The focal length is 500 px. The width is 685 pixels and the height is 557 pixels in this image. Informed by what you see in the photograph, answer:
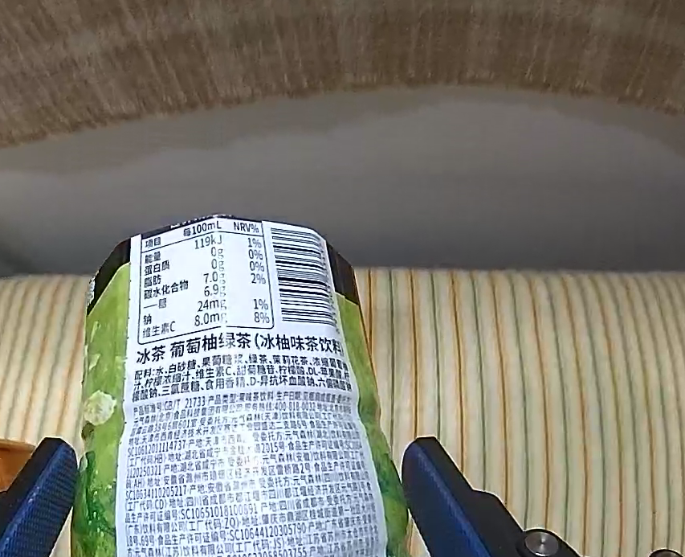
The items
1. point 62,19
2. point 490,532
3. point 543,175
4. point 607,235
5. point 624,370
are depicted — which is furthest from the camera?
point 607,235

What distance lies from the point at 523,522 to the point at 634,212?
17.7 cm

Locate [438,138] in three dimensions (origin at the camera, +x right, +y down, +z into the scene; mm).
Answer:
(42, -59, 204)

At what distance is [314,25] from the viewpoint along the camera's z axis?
0.153 m

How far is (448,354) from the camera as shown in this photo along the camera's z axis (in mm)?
197

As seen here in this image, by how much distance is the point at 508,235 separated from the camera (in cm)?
26.2

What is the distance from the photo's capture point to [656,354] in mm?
194

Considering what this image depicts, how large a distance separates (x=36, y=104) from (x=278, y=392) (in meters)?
0.165

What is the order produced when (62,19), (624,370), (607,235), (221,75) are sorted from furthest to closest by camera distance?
(607,235), (624,370), (221,75), (62,19)

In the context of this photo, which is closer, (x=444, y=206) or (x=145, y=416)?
(x=145, y=416)

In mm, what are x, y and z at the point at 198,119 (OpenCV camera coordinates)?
(-57, -66, 189)

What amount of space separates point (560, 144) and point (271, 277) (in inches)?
6.44

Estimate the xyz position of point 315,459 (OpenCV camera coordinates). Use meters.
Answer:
(-0.004, 0.032, 0.085)

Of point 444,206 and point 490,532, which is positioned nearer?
point 490,532

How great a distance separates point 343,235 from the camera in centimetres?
26.1

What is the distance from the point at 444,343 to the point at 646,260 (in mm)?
187

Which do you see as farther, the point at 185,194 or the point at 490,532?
the point at 185,194

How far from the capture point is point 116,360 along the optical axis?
0.094 meters

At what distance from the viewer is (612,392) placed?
0.186 meters

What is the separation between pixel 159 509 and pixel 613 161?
23.6 centimetres

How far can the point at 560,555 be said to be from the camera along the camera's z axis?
0.226 feet

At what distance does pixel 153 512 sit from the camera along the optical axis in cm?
7.5

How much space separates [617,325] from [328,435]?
17.3 cm
